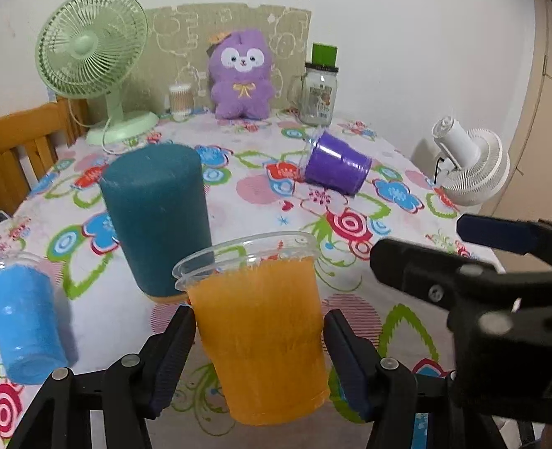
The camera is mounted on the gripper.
The scene depth at the surface at x=307, y=132 is 48.6 centimetres.
Seen from the camera, the surface at x=218, y=337 lies at a depth of 9.5 centimetres.
The surface at x=331, y=252 and the surface at x=174, y=56 are 55.9 centimetres apart.
The surface at x=331, y=252 is more remote from the camera than the surface at x=152, y=316 by 7.0 centimetres.
